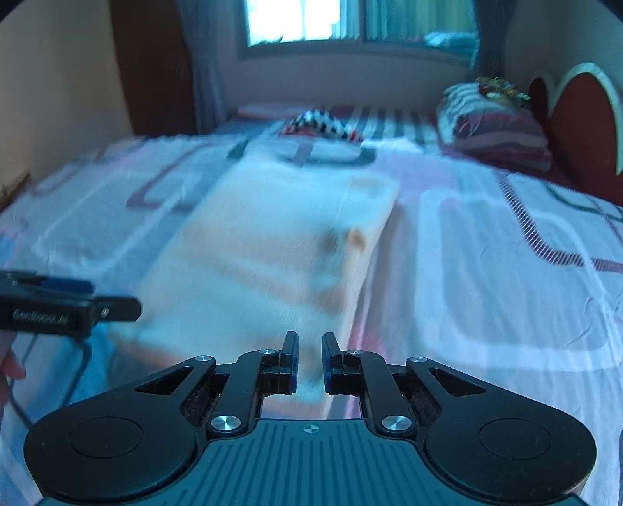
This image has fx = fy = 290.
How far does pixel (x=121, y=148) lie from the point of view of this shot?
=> 58.7 centimeters.
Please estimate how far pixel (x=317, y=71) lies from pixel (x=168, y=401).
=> 205.8 centimeters.
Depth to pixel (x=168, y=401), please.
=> 6.0 centimeters.
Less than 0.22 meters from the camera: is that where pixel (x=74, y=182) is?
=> No.
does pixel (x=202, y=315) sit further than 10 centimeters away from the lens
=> Yes.
